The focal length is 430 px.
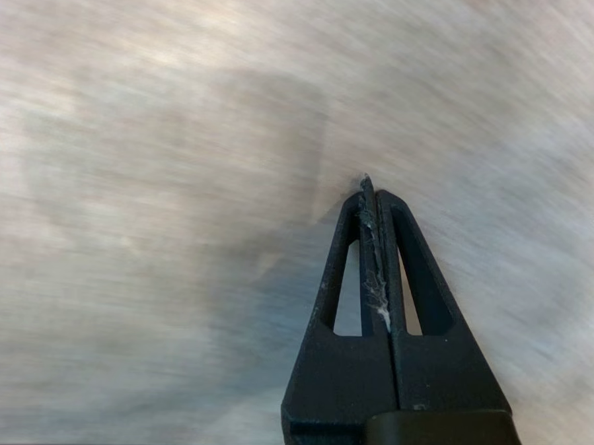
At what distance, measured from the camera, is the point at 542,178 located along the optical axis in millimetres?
128

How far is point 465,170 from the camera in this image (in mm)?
125

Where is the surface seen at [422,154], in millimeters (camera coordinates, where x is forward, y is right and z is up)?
(122, 37, 20)

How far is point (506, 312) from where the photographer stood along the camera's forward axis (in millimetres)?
141

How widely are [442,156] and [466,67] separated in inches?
0.99

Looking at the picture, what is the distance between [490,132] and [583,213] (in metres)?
0.05

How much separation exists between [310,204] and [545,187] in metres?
0.08

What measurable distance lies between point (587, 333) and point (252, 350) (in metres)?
0.12

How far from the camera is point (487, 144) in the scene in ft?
0.41

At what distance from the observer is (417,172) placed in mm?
123

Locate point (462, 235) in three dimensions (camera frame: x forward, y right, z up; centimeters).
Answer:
(13.1, 5.2, -0.4)

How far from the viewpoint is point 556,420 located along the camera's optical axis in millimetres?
157

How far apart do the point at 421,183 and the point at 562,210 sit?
5.1 cm

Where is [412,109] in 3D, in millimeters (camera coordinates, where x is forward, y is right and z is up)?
(117, 32, 31)

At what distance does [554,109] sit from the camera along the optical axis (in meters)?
0.12

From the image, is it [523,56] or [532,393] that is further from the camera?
[532,393]

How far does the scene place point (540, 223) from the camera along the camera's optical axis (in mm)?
133

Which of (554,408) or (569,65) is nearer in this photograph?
(569,65)

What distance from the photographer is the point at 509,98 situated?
0.12 metres
